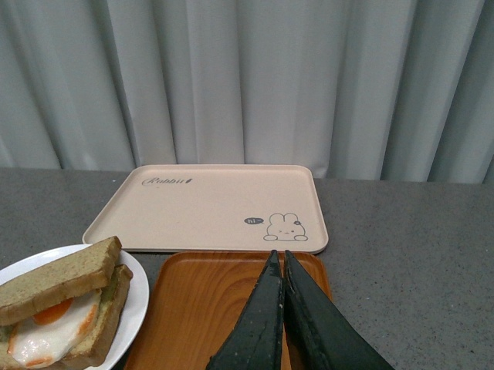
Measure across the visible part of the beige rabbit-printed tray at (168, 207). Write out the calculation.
Physical span ≈ 37.7 cm
Edges: (104, 207), (320, 209)
Span in pixels = √((320 − 104)² + (209 − 207)²) = 216 px
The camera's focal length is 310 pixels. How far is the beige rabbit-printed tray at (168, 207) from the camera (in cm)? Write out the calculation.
Distance from the camera = focal length × physical span ÷ span in pixels = 310 × 37.7 ÷ 216 = 54.1 cm
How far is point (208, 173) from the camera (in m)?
0.653
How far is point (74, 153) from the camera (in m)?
0.683
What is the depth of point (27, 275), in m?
0.362
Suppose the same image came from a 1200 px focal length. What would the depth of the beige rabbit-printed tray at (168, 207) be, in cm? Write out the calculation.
Distance from the camera = focal length × physical span ÷ span in pixels = 1200 × 37.7 ÷ 216 = 209.4 cm
